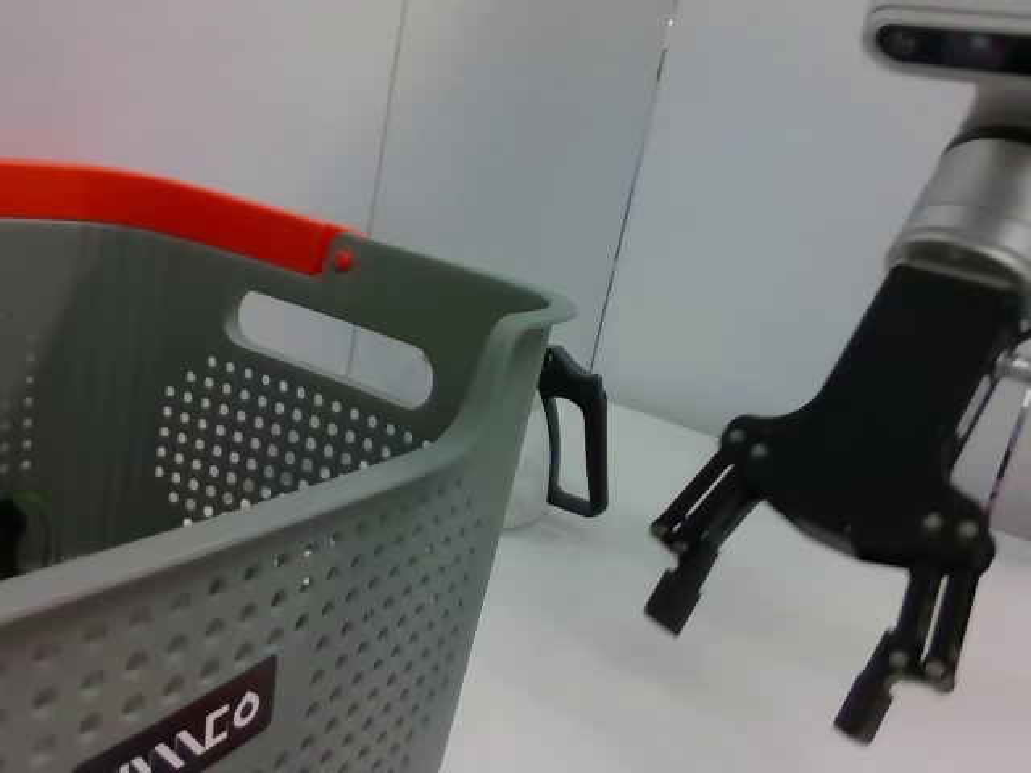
length the black handle please -> Approximately 102 mm.
What's the camera depth reading for the grey-green perforated storage bin? -> 244 mm.
